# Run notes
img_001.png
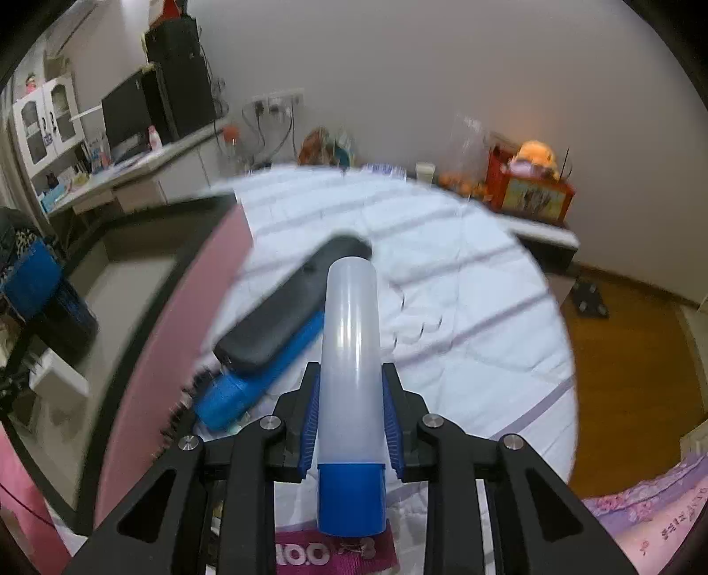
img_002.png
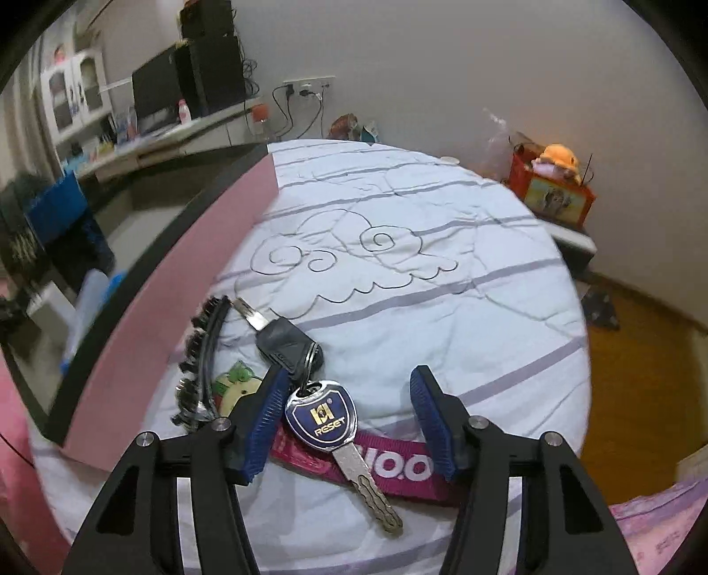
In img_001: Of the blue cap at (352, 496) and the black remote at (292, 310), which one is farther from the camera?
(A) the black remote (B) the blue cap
A
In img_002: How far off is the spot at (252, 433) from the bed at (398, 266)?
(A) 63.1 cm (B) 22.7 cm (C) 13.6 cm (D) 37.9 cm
C
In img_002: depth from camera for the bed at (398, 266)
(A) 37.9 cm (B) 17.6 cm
B
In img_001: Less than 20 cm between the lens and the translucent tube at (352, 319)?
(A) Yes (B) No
A
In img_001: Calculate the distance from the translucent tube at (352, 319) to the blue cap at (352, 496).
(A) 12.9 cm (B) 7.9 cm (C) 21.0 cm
B
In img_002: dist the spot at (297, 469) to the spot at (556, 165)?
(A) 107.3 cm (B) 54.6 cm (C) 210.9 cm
A
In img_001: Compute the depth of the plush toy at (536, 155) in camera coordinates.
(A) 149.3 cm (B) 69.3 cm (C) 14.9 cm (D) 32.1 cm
B
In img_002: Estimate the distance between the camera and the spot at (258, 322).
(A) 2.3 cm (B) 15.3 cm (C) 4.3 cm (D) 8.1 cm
B
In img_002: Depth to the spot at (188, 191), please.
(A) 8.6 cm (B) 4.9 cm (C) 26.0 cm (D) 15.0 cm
C
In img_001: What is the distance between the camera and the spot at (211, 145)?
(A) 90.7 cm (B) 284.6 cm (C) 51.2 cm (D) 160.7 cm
A
